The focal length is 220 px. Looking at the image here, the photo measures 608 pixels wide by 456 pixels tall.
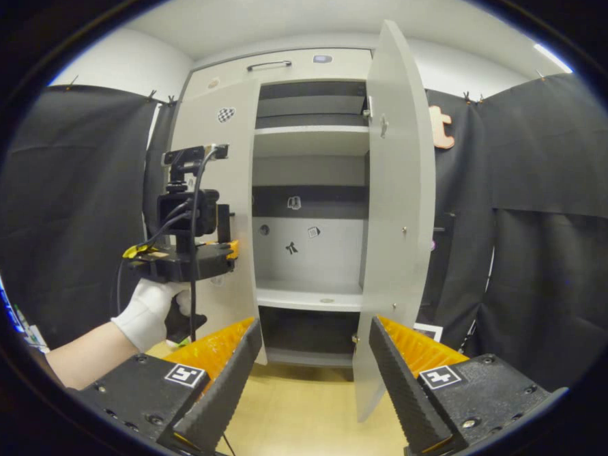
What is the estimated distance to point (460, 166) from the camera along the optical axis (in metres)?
0.791

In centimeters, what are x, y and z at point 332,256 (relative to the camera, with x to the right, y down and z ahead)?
(9.0, 10.1, 68.0)

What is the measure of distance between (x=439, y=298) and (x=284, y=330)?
2.491 ft

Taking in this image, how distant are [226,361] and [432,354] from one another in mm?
105

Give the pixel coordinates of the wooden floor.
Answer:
[306,416]

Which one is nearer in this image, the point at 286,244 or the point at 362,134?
the point at 362,134

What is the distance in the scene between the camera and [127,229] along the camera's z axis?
2.606 ft

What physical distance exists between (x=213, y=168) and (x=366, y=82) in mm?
379

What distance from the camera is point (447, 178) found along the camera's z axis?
2.669 feet

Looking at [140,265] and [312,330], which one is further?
[312,330]

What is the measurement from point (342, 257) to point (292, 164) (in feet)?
1.197

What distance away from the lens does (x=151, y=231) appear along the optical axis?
0.931 m

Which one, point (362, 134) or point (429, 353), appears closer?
point (429, 353)

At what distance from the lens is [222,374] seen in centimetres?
7.5

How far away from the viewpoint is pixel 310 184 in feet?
2.171

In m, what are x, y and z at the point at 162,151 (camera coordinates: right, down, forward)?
(-0.730, -0.452, 0.892)

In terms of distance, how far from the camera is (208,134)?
1.239 feet

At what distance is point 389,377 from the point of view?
0.084 meters
